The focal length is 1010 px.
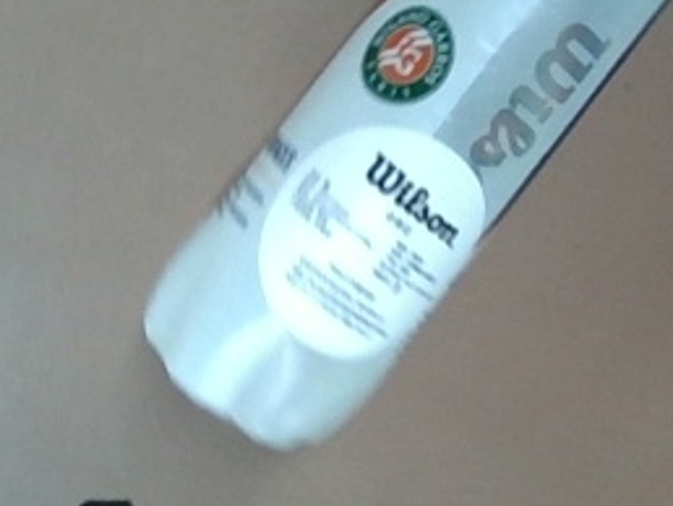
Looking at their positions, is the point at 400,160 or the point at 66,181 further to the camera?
the point at 66,181

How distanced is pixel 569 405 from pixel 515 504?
45 mm

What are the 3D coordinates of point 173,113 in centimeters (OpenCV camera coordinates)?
(-5.5, -4.9, 36.0)

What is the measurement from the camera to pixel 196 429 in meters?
0.386

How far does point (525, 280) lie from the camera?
0.382 metres

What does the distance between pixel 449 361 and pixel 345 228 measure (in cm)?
11.0

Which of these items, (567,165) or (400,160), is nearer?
(400,160)

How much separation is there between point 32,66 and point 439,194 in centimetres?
15.0

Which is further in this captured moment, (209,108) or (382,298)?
(209,108)

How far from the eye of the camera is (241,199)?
314 millimetres

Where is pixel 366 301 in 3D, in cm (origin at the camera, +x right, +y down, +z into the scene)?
(1.0, 1.4, 30.2)

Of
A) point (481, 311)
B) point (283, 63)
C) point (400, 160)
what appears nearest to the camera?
point (400, 160)

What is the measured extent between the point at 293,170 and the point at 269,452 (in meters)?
0.132

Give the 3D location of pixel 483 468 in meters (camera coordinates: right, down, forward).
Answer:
(0.058, 0.084, 0.398)

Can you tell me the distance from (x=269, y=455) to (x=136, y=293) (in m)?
0.078

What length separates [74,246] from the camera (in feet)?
1.209

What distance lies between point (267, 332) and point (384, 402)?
10.0cm

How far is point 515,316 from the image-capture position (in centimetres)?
38.5

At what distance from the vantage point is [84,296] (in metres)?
0.373

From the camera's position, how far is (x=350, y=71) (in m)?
0.302

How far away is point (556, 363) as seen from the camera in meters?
0.390

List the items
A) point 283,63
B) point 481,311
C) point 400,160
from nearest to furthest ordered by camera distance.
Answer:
point 400,160
point 283,63
point 481,311

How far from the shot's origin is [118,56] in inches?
13.98
